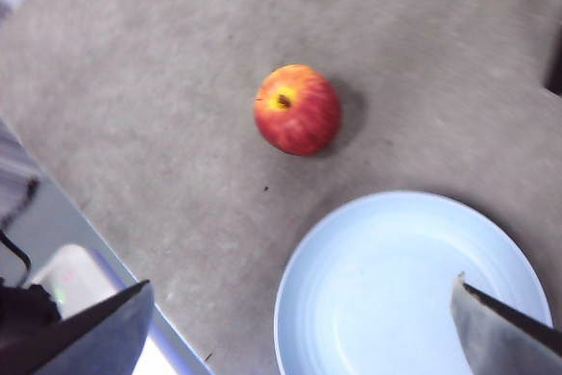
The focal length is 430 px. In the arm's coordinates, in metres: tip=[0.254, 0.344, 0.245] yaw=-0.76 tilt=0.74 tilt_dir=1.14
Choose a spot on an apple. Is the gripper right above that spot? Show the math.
Apple: pixel (298, 109)
Going straight down, the gripper lands at: (387, 329)
Error right in the image ≈ -0.055 m
Error up in the image ≈ 0.166 m
Image right, in the arm's axes = (cos(yaw), sin(yaw)) = (cos(-0.76), sin(-0.76)) = (0.725, -0.689)
Image up, in the arm's axes = (-sin(yaw), cos(yaw)) = (0.689, 0.725)
Move = error right * image right + error up * image up = -0.055 * (0.725, -0.689) + 0.166 * (0.689, 0.725) = (0.074, 0.158) m
New position = tip + move = (0.254, 0.344) + (0.074, 0.158) = (0.328, 0.502) m
Length of the move = sqrt(0.074^2 + 0.158^2) = 0.174 m
Lined up (within 0.02 m)? 0.174 >= 0.02, so no
